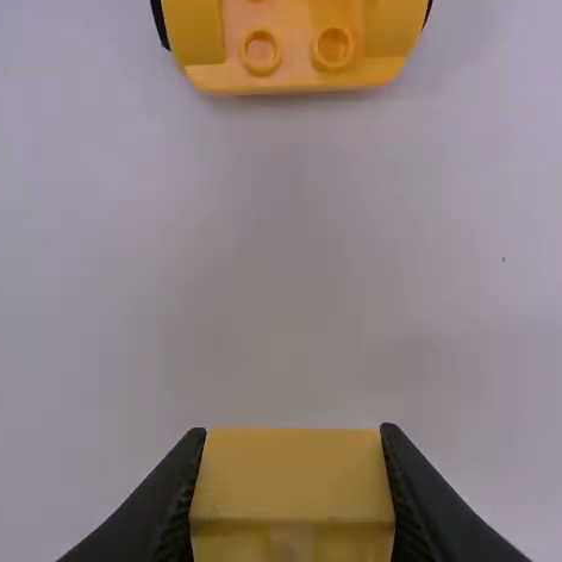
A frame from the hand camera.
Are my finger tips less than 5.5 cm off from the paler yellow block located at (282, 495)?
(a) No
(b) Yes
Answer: (b) Yes
